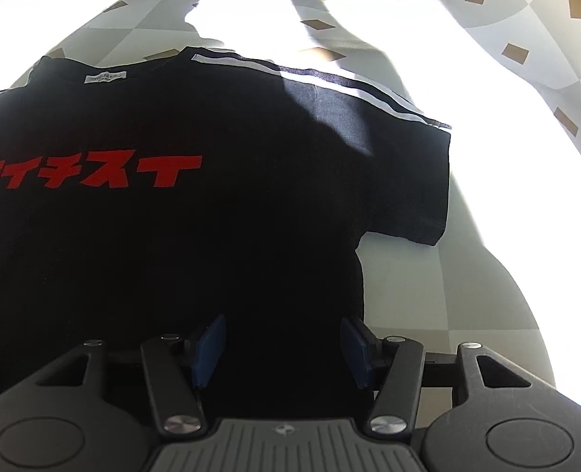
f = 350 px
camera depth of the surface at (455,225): 0.228 m
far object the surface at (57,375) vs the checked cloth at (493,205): the checked cloth at (493,205)
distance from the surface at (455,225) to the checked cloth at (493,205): 0.050 m
